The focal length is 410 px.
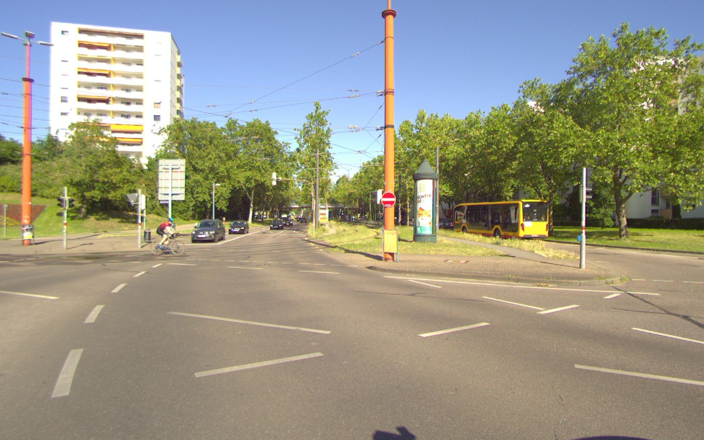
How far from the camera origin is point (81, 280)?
32.0 ft

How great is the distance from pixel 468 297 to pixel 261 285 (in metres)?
4.60

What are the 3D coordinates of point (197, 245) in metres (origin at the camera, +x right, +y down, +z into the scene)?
(-8.97, 1.44, 23.46)

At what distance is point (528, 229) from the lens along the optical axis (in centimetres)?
3210

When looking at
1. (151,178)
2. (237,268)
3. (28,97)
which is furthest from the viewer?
(151,178)

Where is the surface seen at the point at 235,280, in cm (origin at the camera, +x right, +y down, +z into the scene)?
(-296, 147, 1026)

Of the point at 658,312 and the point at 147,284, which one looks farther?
the point at 147,284

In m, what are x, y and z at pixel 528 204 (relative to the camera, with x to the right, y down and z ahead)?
(13.71, -1.18, 32.05)

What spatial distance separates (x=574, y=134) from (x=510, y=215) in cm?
763

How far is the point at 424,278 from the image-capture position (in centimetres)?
1164

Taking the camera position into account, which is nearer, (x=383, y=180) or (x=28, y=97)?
(x=28, y=97)

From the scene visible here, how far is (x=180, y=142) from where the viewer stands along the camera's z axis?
246ft

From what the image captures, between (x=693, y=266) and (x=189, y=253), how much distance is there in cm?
2014

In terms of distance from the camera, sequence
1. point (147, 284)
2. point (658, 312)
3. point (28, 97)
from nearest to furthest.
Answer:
point (658, 312)
point (147, 284)
point (28, 97)

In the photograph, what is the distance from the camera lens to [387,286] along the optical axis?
32.0ft

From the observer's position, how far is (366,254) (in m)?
18.5

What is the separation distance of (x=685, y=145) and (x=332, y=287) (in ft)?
106

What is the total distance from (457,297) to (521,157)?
30158 mm

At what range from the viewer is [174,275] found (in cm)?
1120

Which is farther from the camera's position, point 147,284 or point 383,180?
point 383,180

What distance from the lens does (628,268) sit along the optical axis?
14016mm

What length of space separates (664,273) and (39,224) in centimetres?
5158

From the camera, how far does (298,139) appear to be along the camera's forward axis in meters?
44.4
